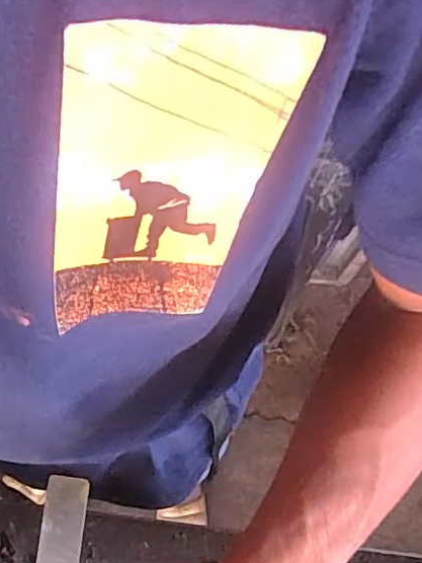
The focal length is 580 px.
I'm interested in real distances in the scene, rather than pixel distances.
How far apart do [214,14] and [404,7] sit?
5.4 centimetres

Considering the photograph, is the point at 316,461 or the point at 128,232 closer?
the point at 128,232

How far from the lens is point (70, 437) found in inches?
13.71

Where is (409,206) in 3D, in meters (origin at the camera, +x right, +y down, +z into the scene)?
(0.082, -0.028, 0.270)

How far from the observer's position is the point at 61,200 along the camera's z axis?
8.80 inches

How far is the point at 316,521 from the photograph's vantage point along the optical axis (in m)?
0.279

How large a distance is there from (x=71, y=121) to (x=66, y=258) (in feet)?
0.225

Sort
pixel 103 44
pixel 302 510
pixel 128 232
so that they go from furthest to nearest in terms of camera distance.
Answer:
pixel 302 510, pixel 128 232, pixel 103 44

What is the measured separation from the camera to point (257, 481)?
49.44 inches

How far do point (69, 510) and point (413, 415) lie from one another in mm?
239

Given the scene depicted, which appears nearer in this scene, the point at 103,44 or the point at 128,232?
the point at 103,44

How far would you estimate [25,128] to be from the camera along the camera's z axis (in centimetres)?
19.9

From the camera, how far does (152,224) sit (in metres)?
0.252

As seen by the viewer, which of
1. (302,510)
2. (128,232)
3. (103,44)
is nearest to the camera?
(103,44)

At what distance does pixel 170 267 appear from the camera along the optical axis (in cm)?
27.5

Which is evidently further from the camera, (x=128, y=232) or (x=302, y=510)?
(x=302, y=510)

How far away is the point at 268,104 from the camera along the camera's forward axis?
8.58 inches

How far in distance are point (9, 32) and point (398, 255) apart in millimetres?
194

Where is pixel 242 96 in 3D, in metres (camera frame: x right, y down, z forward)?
(0.009, -0.058, 0.213)

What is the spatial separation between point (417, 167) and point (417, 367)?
0.110m

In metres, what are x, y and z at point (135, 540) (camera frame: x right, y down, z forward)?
(-0.067, 0.232, 0.479)

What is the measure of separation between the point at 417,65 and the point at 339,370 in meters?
0.183

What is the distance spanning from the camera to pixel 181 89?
204mm
